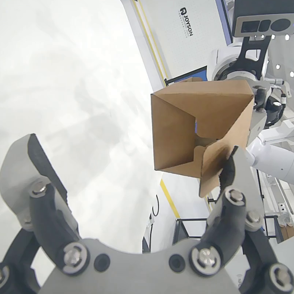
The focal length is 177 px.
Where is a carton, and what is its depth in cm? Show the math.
Pixel: (181, 133)
Endpoints: (152, 140), (248, 137)
Apparent size = √((248 − 152)² + (140 − 137)²) = 96 px
Actual size ≈ 8.2 cm
Distance from the camera = focal length × actual size ÷ apparent size = 177 × 8.2 ÷ 96 = 15.1 cm
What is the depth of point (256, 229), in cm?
7.7
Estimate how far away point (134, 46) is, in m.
0.616
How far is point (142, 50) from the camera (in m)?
2.482
